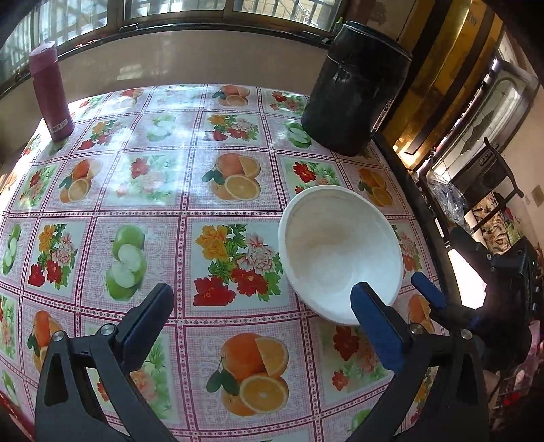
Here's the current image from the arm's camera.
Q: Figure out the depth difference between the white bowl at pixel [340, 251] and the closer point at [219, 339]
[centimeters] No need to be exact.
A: 7 centimeters
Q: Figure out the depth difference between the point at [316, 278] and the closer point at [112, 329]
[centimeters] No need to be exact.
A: 17 centimeters
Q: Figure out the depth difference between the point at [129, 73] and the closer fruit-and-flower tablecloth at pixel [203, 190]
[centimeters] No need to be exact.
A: 47 centimeters
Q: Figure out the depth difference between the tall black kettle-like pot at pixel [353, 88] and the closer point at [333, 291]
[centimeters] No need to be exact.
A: 4 centimeters
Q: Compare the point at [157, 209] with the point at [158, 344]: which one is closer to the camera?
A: The point at [158, 344]
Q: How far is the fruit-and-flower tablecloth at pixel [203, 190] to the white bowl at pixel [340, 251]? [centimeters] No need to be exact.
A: 19 centimeters
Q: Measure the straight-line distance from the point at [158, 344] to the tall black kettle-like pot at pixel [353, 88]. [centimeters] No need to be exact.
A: 42 centimeters
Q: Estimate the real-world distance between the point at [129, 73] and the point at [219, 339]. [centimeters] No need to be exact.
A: 124 centimeters
